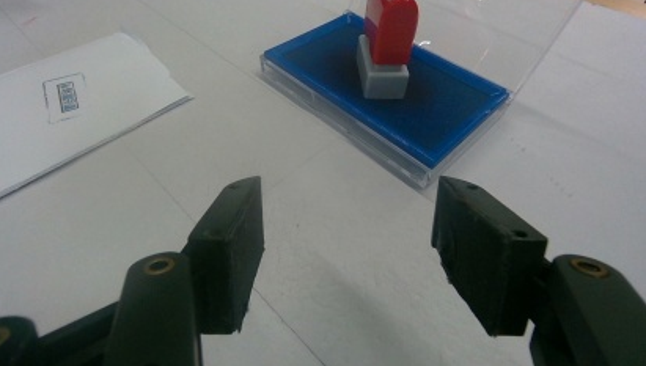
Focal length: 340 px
Work out which of the spot at pixel (51, 167) and the spot at pixel (634, 22) is closer to the camera. -> The spot at pixel (51, 167) is the nearer one.
depth of the spot at pixel (335, 197)
Use millimeters. -> Maybe 175 mm.
Point to the red-and-grey stamp, then give the depth in millimeters. -> (389, 43), 177 mm
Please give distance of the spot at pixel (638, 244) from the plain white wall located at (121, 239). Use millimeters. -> I can't spot any plain white wall.
